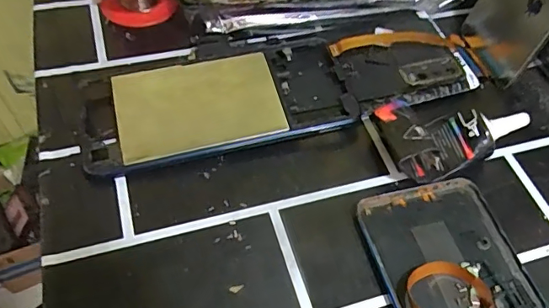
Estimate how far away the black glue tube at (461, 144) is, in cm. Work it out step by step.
Edges: (373, 113), (530, 123)
Actual size ~ 9.4 cm
Size in pixels = sqrt((530 - 373)**2 + (123 - 113)**2) = 157 px
Focal length ~ 490 px
Depth = focal length * actual size / size in pixels = 490 * 9.4 / 157 = 29.3 cm
